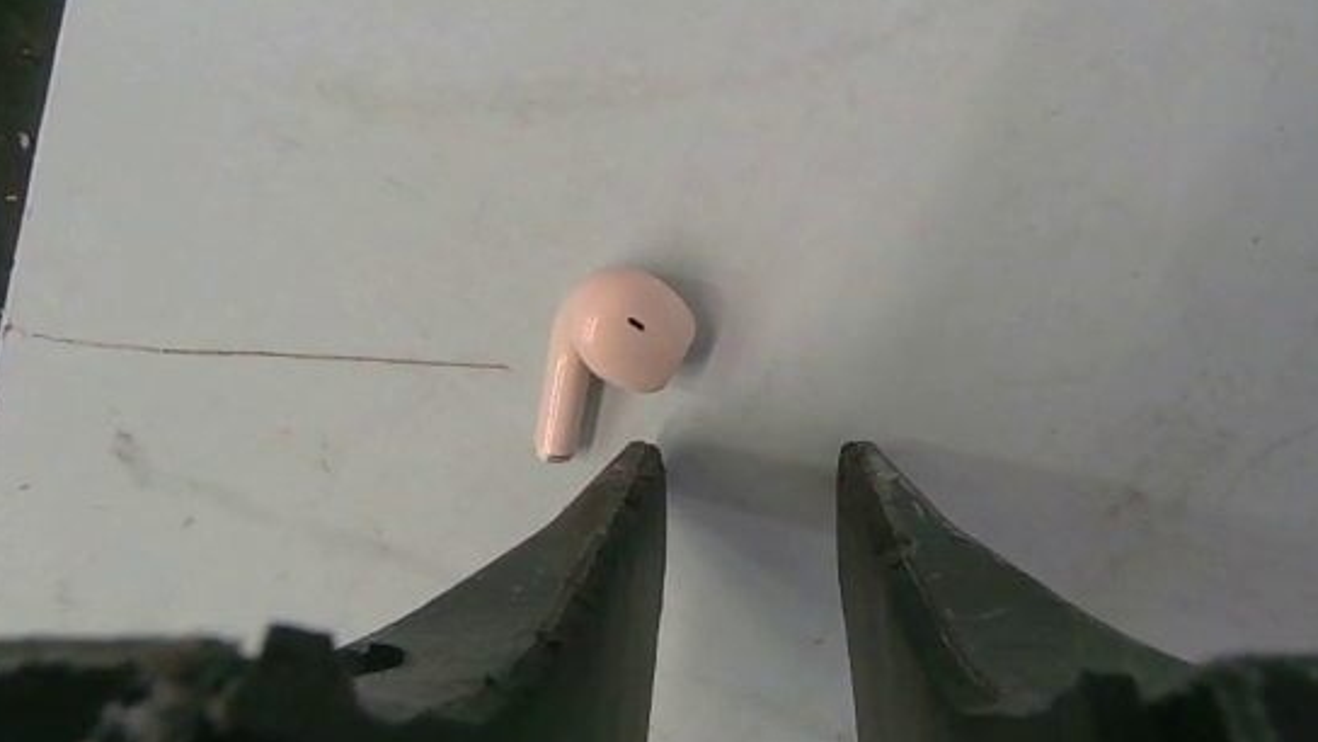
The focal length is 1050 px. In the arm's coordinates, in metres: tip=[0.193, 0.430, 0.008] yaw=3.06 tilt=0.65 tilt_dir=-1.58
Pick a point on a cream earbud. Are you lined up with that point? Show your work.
Cream earbud: pixel (623, 335)
Going straight down, the gripper lands at: (746, 457)
Error right in the picture ≈ -0.016 m
Error up in the picture ≈ 0.019 m
Picture right, in the arm's axes = (cos(yaw), sin(yaw)) = (cos(3.06), sin(3.06)) = (-0.997, 0.082)
Picture up, in the arm's axes = (-sin(yaw), cos(yaw)) = (-0.082, -0.997)
Move = error right · picture right + error up · picture up = -0.016 · (-0.997, 0.082) + 0.019 · (-0.082, -0.997) = (0.014, -0.020) m
Goal = tip + move = (0.193, 0.430) + (0.014, -0.020) = (0.207, 0.410) m
Length of the move = √(0.014² + (-0.020)²) = 0.024 m
Lined up (within 0.02 m)? 0.024 ≥ 0.02, so no
